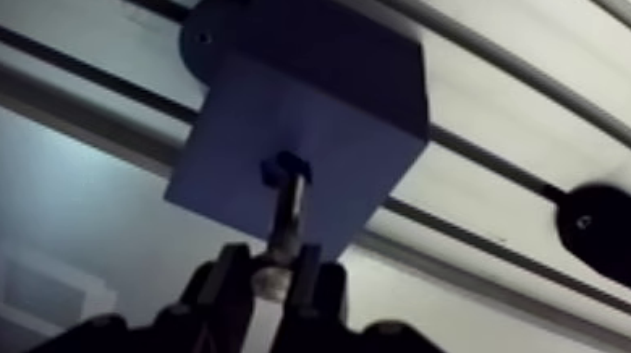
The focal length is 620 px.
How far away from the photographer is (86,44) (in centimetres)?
27.5

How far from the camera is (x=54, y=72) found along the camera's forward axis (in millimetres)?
288

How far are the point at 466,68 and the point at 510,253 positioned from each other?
13.0 cm

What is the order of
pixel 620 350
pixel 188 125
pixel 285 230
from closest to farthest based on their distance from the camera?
pixel 285 230
pixel 188 125
pixel 620 350

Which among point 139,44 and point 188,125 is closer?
point 139,44

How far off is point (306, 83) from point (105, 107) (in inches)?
5.68

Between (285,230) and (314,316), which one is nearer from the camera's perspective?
(314,316)

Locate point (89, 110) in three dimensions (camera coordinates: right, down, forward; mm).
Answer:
(-116, -34, 303)

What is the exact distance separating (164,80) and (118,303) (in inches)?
6.58

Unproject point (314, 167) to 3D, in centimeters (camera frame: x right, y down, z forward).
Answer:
(0.0, -0.3, 22.0)

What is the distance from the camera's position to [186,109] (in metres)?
0.30

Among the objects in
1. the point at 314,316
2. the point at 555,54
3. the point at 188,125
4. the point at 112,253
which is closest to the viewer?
the point at 314,316

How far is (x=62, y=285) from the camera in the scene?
376 mm

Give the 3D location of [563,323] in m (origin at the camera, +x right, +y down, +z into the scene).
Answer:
(0.158, 0.093, 0.366)

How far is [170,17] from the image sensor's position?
0.27m

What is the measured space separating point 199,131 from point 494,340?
0.25m

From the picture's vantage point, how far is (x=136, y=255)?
34.9cm

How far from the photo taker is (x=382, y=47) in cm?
24.1

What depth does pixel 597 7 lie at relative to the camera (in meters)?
0.24

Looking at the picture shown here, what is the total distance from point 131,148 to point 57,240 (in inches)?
3.51

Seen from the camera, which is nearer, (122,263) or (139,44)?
(139,44)

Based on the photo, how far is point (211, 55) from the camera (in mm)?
261

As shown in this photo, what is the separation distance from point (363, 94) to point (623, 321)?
275 mm
